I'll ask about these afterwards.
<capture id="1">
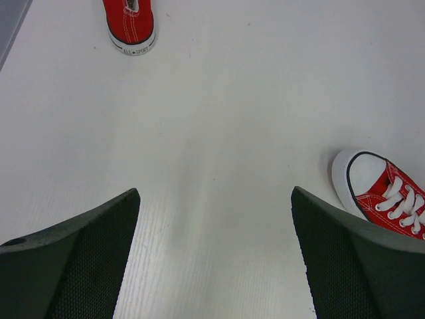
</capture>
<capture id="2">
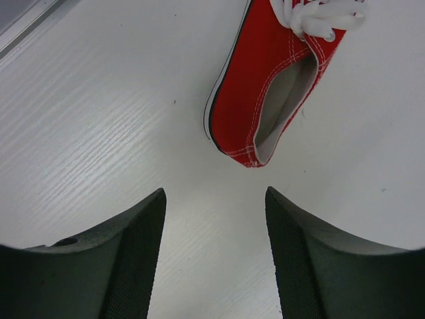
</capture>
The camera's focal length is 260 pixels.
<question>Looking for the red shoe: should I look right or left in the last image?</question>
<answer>Right</answer>
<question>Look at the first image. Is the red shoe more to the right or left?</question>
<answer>Left</answer>
